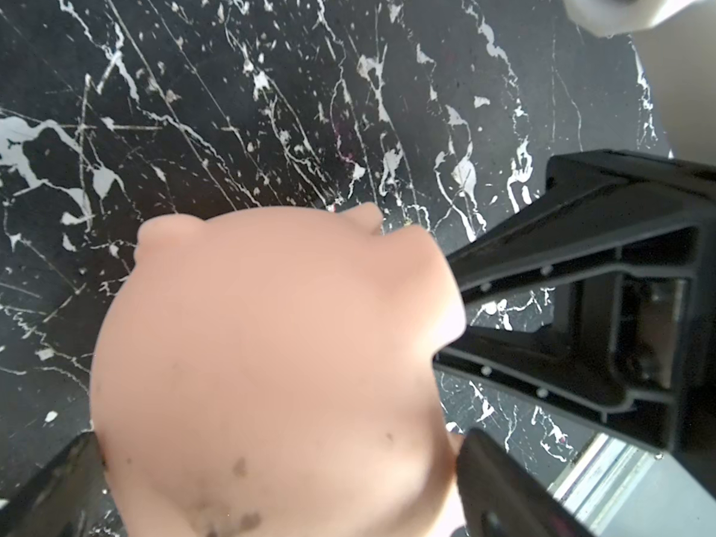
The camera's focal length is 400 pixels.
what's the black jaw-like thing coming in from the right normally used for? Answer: It's normally used for gripping and holding objects.
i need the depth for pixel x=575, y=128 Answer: 255 millimetres.
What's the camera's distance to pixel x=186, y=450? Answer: 82 millimetres.
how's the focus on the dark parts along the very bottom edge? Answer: Blurry, out of focus
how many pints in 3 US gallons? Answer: 24 pints
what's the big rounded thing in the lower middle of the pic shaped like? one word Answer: Pig
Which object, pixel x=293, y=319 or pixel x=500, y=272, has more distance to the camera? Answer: Pixel x=500, y=272.
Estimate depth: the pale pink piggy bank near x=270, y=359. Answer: 84 millimetres.
